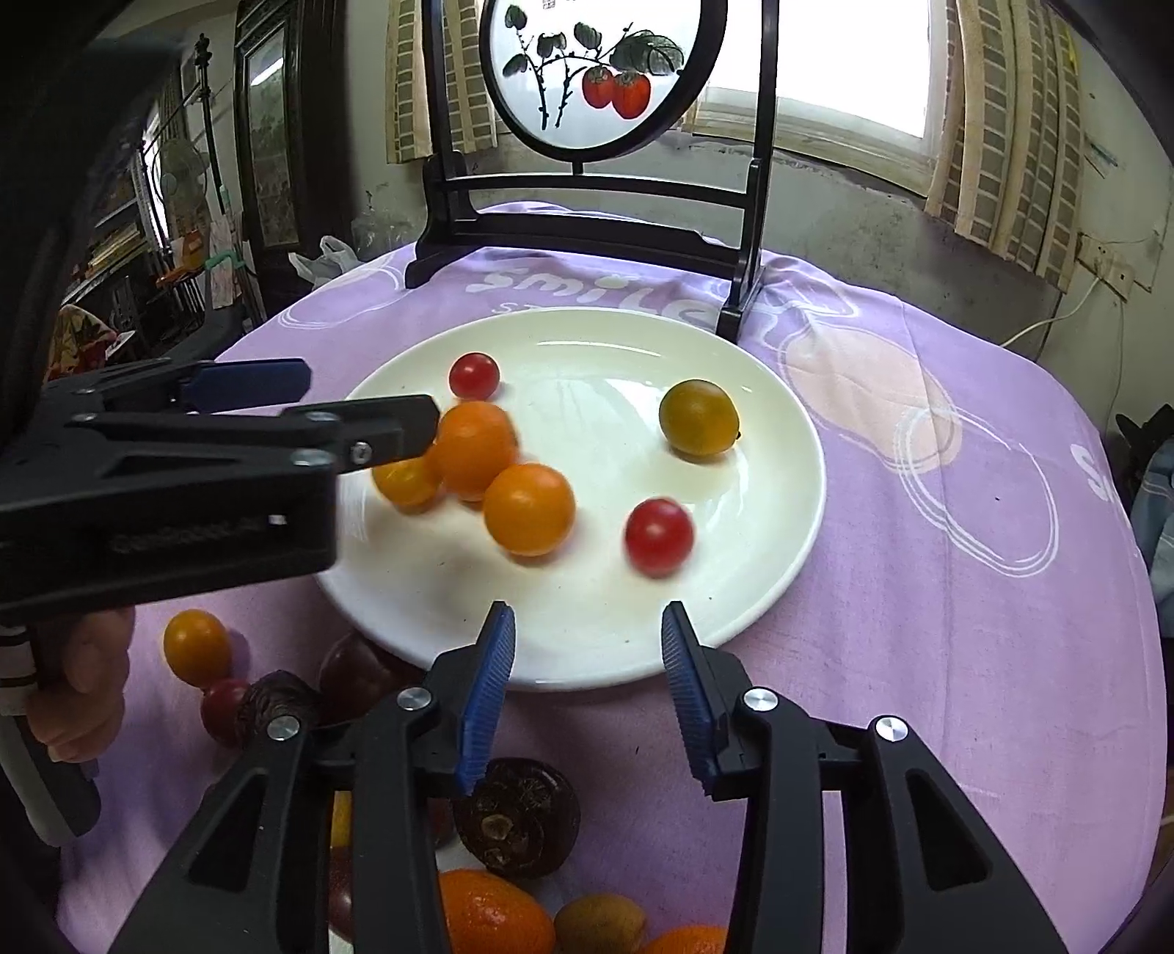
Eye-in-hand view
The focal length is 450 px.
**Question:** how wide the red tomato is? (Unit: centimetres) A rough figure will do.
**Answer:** 3

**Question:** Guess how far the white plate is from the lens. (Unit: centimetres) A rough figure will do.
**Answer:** 16

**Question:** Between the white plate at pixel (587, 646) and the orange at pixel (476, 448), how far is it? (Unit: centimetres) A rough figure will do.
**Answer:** 9

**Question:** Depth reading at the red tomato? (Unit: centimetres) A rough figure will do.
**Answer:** 17

